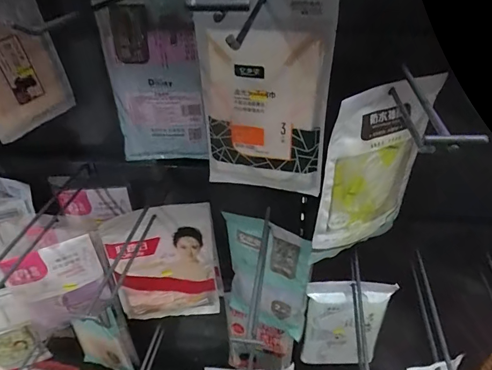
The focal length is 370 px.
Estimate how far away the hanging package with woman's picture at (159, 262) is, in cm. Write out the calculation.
Opposite edges: (106, 256), (216, 256)
Physical span ≈ 20.5 cm
Span in the image = 216 − 106 = 110 px
Depth = focal length × physical span ÷ span in the image = 370 × 20.5 ÷ 110 = 69.0 cm
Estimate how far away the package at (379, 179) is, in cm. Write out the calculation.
Opposite edges: (447, 73), (311, 262)
Physical span ≈ 31.4 cm
Span in the image = √((447 − 311)² + (262 − 73)²) = 233 px
Depth = focal length × physical span ÷ span in the image = 370 × 31.4 ÷ 233 = 49.9 cm
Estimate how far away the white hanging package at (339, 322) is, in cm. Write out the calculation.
Opposite edges: (306, 289), (399, 289)
Physical span ≈ 17.1 cm
Span in the image = 399 − 306 = 93 px
Depth = focal length × physical span ÷ span in the image = 370 × 17.1 ÷ 93 = 68.0 cm
